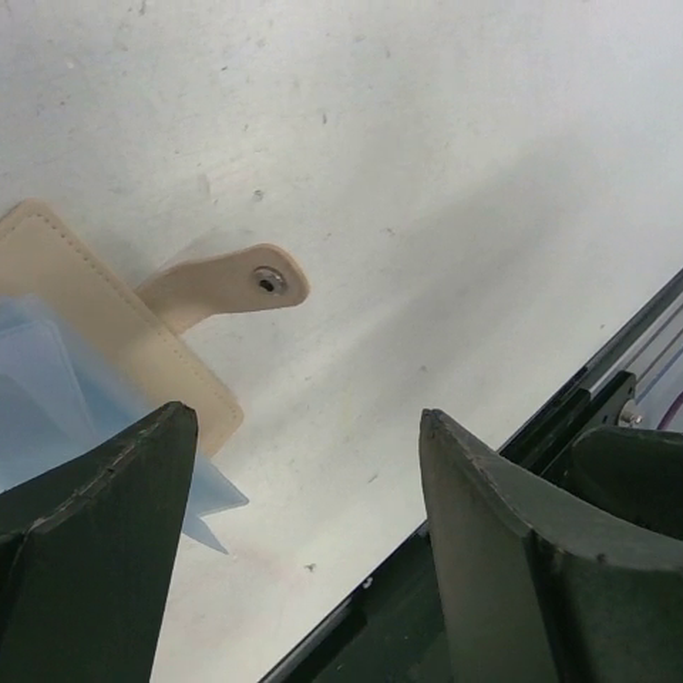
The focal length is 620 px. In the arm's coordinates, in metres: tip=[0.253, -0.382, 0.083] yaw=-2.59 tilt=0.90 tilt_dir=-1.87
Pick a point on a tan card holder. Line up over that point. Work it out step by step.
Tan card holder: pixel (29, 259)
Going straight down, the gripper lands at: (161, 348)
Error right in the image ≈ -0.036 m
Error up in the image ≈ 0.034 m
Image right, in the arm's axes = (cos(yaw), sin(yaw)) = (cos(-2.59), sin(-2.59)) = (-0.852, -0.524)
Image up, in the arm's axes = (-sin(yaw), cos(yaw)) = (0.524, -0.852)
Move = error right × image right + error up × image up = -0.036 × (-0.852, -0.524) + 0.034 × (0.524, -0.852) = (0.048, -0.010) m
New position = tip + move = (0.253, -0.382) + (0.048, -0.010) = (0.301, -0.392) m
Length of the move = √(0.048² + (-0.010)²) = 0.049 m
Already lined up (within 0.02 m)? 0.049 ≥ 0.02, so no
